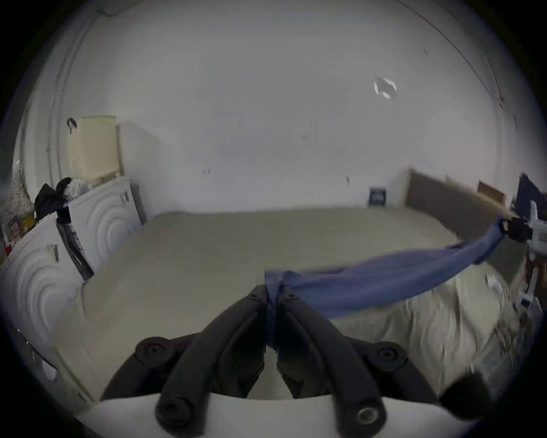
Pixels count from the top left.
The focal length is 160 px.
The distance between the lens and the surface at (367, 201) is 1150mm.
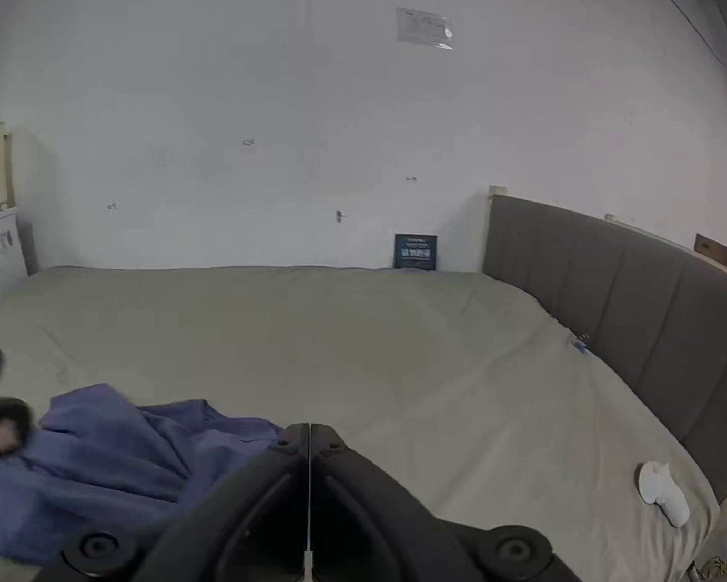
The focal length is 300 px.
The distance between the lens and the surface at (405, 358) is 561mm.
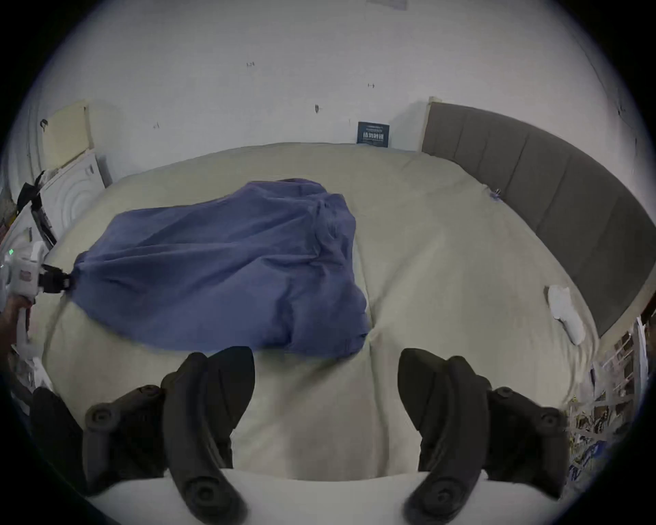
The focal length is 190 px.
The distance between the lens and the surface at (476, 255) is 264mm.
